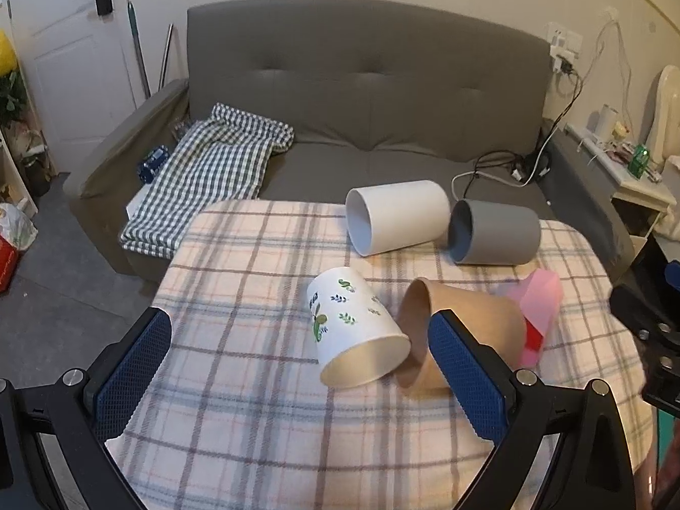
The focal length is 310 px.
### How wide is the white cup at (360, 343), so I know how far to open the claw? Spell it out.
Two inches

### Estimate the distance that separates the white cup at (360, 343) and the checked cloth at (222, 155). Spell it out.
Twenty-seven inches

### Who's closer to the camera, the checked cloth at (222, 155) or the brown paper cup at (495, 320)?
The brown paper cup

